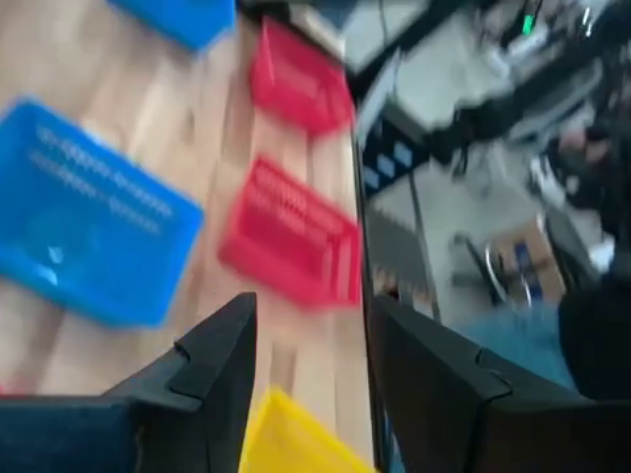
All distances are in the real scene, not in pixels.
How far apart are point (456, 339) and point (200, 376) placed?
0.153ft

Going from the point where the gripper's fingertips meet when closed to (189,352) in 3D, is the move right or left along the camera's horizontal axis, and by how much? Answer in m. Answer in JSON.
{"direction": "left", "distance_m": 0.022}

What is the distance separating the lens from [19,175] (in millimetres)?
311

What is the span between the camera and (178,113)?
1.520ft

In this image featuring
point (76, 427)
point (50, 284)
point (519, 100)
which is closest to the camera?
point (76, 427)

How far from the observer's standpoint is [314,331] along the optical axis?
0.459 metres

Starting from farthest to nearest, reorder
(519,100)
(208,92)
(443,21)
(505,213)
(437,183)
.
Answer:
1. (437,183)
2. (505,213)
3. (519,100)
4. (443,21)
5. (208,92)

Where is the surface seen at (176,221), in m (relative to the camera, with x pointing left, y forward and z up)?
(0.118, 0.354, 0.013)

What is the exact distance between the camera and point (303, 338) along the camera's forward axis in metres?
0.443

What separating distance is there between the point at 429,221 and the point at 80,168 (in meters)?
2.743

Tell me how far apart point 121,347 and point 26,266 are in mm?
100

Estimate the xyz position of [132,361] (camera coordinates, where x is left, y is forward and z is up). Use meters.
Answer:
(0.139, 0.310, -0.095)

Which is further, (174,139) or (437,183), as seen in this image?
(437,183)

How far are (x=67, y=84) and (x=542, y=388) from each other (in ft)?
1.455

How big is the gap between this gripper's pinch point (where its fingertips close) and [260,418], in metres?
0.265

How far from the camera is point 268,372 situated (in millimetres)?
394

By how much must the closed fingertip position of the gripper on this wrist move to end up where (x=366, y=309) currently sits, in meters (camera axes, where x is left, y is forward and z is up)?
(-0.061, 0.427, -0.071)

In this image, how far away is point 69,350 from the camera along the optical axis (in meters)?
0.283

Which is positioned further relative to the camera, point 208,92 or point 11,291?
point 208,92

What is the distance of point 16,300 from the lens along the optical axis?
0.274 meters

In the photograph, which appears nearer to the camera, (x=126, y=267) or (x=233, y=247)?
(x=126, y=267)

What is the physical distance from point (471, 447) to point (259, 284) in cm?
38.0

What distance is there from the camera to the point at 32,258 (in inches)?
11.52

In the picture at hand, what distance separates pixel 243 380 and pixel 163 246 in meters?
0.305

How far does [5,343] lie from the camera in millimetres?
259

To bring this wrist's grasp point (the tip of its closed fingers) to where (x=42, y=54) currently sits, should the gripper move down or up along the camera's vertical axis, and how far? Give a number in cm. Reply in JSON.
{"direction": "up", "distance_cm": 19.0}

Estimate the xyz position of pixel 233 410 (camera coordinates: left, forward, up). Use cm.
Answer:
(1.5, 7.4, -3.1)
